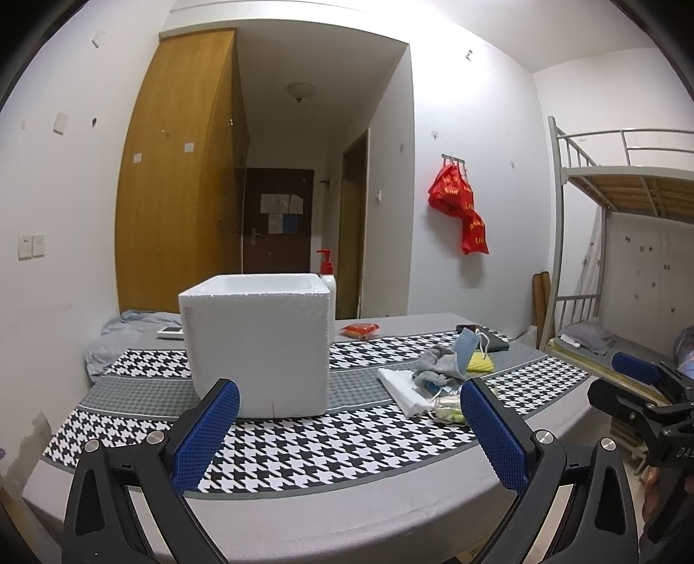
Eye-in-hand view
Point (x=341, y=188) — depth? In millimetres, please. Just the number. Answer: 2947
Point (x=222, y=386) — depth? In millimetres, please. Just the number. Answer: 97
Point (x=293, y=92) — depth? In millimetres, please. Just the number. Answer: 2108
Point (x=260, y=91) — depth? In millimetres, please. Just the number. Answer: 2051
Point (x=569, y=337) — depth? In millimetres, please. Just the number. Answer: 1235
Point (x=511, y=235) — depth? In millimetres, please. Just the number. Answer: 1827
